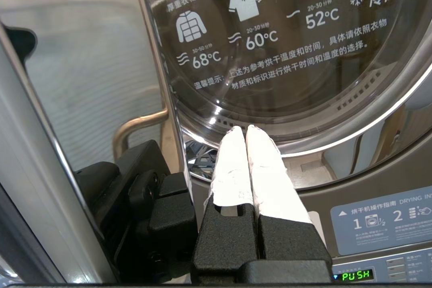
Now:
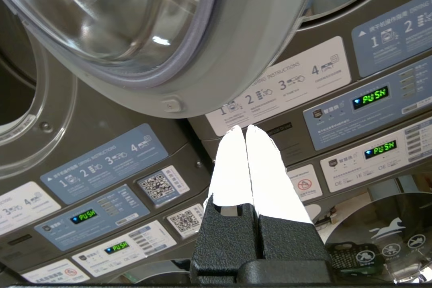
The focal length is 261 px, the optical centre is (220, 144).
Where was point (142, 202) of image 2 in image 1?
out of view
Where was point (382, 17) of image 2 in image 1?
[367, 202]
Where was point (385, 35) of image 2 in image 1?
[369, 220]
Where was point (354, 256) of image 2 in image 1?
out of view
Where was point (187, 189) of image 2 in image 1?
out of view
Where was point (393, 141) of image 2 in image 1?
out of view
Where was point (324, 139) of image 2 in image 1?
out of view
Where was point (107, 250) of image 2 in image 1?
out of view
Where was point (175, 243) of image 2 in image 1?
out of view
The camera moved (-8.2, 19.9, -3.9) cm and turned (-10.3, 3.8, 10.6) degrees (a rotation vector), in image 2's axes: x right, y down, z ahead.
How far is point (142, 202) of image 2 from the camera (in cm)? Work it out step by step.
In image 1: out of view, so can't triangulate
Estimated depth ≈ 65.8 cm
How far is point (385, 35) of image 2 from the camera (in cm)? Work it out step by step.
In image 1: (369, 220)
Lens distortion: small
Corrected for the turn = (369, 220) rotated by (10.3, -3.8, -10.6) degrees = (350, 145)
Disparity in y = 145 − 35 = 110 px
Pixels from centre = 145 − 144 = 1 px
Depth = (focal length × move down − pixels from centre × move ahead) / disparity = (261 × 19.9 − 1 × (-3.9)) / 110 = (5193.9 − (-3.9)) / 110 = 5197.8 / 110 = 47.3 cm
